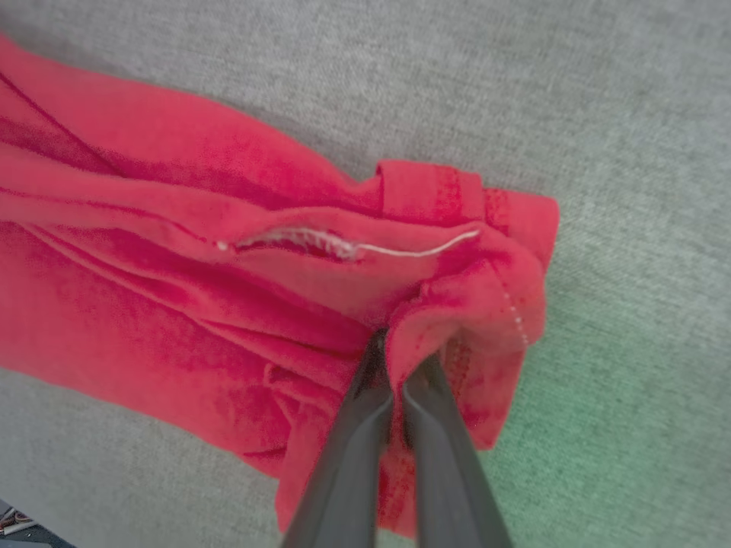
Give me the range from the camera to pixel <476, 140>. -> 93 millimeters
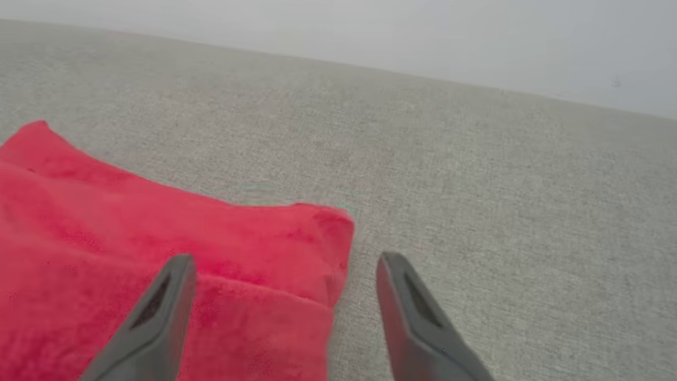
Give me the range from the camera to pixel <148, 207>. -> 170 millimeters
